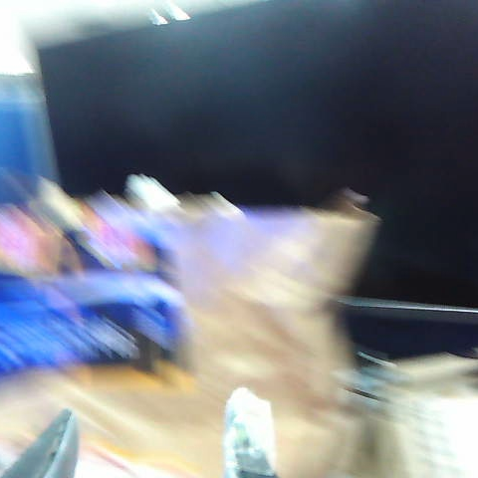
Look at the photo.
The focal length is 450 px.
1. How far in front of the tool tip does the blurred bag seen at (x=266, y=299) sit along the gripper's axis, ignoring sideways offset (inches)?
9.4
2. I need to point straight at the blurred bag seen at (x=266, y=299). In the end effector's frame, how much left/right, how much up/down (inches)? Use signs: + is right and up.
(+2.6, -6.4)
